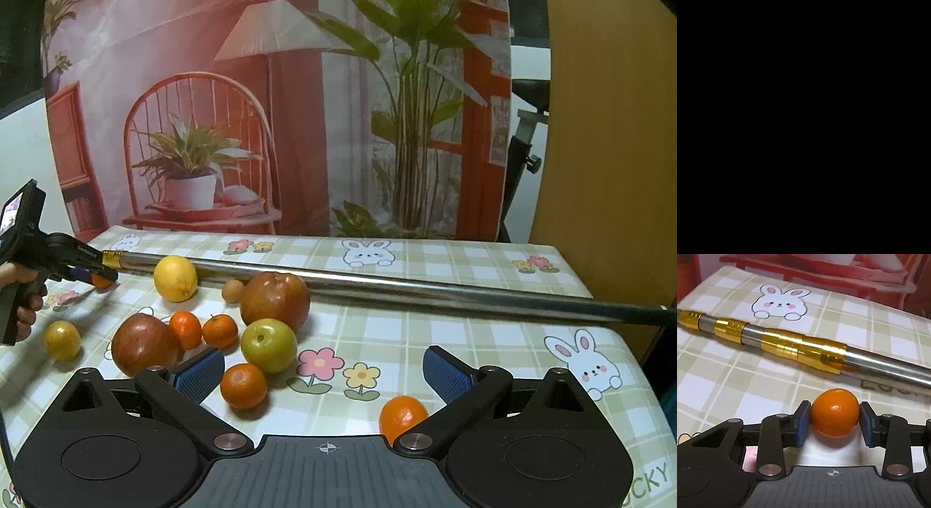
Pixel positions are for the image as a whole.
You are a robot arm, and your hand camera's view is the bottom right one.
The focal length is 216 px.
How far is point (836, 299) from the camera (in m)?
0.305
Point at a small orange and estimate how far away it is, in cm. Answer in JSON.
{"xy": [835, 412], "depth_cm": 13.1}
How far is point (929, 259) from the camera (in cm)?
41.4
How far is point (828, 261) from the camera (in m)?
0.436
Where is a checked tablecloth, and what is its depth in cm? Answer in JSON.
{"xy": [693, 390], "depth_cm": 16.2}
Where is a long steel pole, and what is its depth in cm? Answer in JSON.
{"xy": [896, 367], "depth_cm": 19.5}
